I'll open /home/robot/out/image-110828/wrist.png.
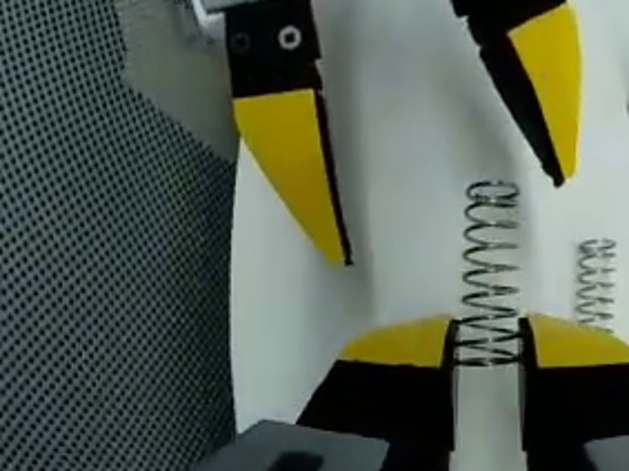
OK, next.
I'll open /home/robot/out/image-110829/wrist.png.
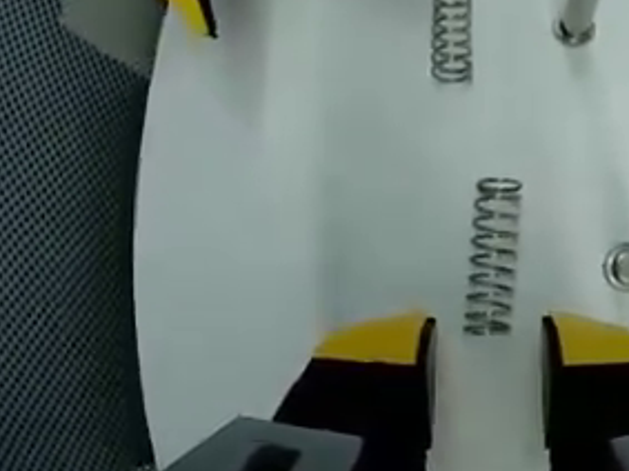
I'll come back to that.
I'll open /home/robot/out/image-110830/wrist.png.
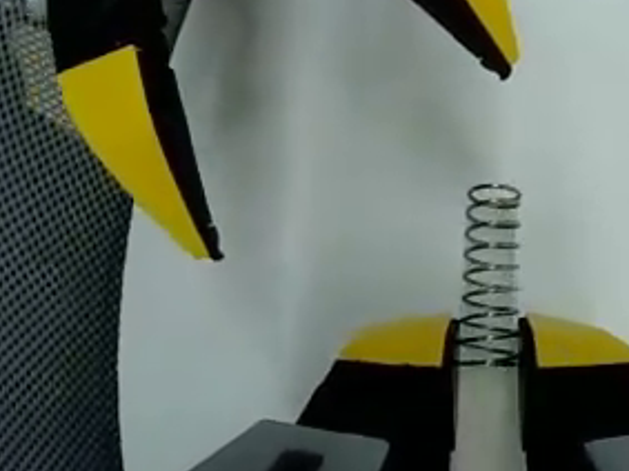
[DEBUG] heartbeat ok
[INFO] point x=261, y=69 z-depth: 7.2 inches
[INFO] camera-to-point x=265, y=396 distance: 6.0 inches
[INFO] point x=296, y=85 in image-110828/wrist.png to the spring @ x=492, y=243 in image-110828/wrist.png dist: 4.3 inches
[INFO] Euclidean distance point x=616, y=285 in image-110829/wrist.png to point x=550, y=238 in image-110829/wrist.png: 1.1 inches
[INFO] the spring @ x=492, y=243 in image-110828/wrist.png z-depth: 7.0 inches
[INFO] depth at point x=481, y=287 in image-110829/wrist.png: 5.9 inches
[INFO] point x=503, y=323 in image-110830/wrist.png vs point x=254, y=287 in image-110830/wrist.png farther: point x=254, y=287 in image-110830/wrist.png
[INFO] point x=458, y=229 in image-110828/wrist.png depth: 7.4 inches
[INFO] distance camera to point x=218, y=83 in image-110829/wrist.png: 7.9 inches
